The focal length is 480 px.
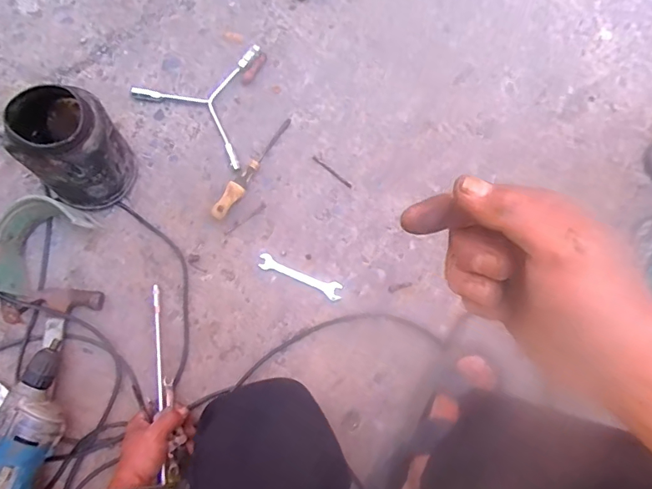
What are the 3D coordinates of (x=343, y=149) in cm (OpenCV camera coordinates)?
(3.0, -16.6, 84.0)

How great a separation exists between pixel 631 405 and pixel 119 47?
3.013 feet

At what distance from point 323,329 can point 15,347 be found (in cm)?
48.7

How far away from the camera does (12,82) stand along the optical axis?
81.8 centimetres

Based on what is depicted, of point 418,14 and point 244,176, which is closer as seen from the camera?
point 244,176

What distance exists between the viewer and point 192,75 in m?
0.85

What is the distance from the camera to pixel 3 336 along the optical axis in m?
0.71

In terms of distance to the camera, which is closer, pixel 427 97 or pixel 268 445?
pixel 268 445

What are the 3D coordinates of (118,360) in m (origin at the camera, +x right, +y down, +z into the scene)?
(-0.321, 0.180, 0.713)

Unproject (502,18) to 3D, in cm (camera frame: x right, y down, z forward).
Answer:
(32.8, -42.3, 91.8)

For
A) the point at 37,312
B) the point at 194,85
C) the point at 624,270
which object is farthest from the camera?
the point at 194,85

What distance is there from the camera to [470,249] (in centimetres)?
26.6

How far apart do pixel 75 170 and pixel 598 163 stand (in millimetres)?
864

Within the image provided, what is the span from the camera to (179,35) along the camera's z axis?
2.842 feet

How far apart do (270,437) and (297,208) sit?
402 millimetres

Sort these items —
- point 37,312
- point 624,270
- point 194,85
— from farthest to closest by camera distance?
point 194,85, point 37,312, point 624,270

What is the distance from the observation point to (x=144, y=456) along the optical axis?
2.006 ft

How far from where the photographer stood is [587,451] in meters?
0.51

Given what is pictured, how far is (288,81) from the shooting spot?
2.807ft

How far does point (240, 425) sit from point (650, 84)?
3.082ft

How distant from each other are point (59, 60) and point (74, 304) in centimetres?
46.9

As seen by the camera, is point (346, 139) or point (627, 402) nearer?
point (627, 402)

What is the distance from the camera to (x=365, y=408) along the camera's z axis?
2.469 feet
